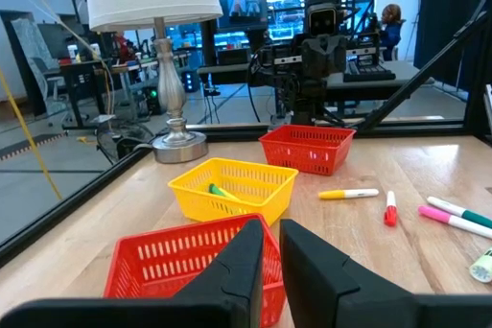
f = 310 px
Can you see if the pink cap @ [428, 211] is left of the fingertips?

no

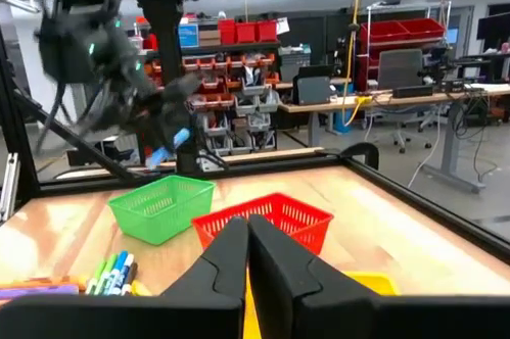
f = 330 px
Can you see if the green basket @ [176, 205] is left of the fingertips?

yes

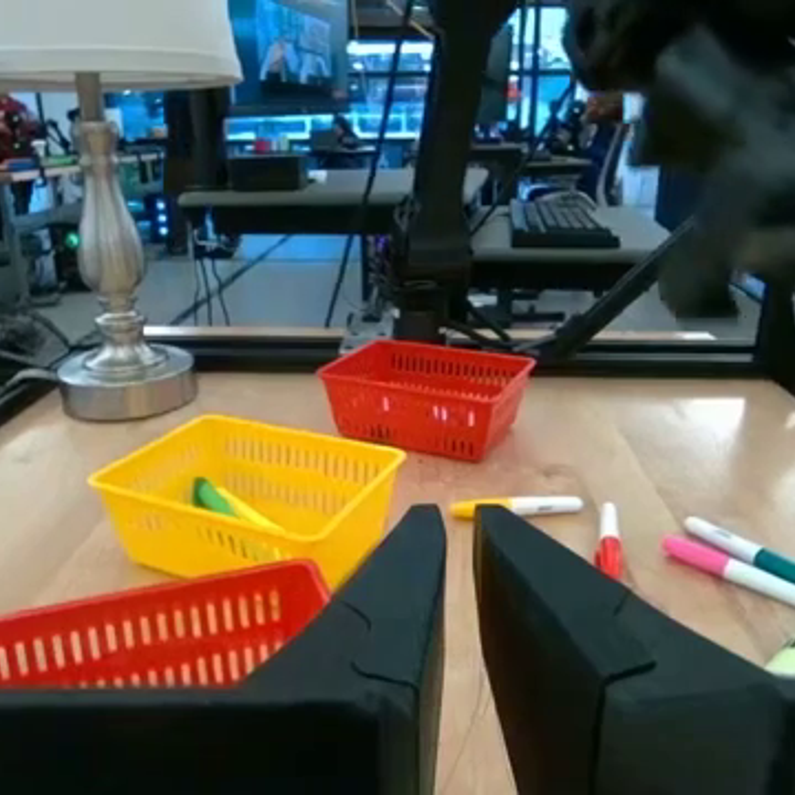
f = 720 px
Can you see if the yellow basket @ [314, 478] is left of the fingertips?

yes

